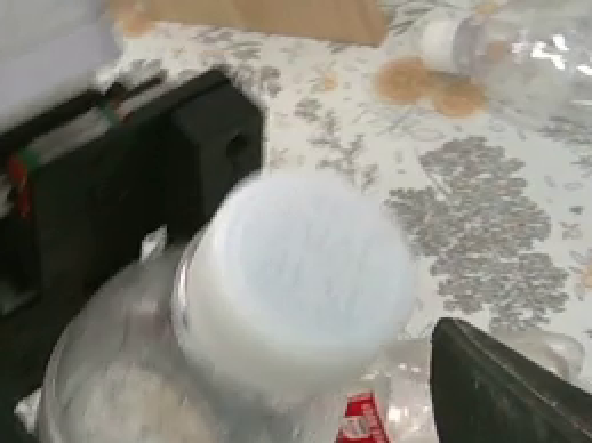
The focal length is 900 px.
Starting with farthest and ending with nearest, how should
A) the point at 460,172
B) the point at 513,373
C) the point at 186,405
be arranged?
1. the point at 460,172
2. the point at 186,405
3. the point at 513,373

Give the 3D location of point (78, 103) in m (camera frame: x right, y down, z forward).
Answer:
(-0.051, -0.028, 0.207)

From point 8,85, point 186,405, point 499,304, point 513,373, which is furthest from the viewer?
point 499,304

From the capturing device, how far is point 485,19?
0.506 m

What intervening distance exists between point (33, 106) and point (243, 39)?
491 mm

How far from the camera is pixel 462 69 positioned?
1.739 feet

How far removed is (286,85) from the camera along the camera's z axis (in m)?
0.604

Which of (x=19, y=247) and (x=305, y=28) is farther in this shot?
(x=305, y=28)

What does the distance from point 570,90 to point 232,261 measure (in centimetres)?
39.6

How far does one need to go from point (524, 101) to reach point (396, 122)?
7.7cm

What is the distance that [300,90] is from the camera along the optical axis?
597mm

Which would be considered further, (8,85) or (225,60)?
(225,60)

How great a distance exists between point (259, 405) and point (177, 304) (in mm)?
31

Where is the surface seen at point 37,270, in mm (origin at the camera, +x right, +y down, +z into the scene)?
(-66, 13, 225)

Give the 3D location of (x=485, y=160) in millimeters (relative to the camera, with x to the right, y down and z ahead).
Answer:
(105, -34, 516)

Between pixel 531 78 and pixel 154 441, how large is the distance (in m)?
0.373

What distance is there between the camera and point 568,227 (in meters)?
0.477

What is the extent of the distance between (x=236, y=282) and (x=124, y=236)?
0.380 feet

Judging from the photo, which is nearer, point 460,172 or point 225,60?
point 460,172

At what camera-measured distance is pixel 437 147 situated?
53.3cm

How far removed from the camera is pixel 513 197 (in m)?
0.497

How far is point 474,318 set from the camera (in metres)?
0.465

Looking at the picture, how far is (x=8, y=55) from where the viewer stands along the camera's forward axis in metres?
0.154
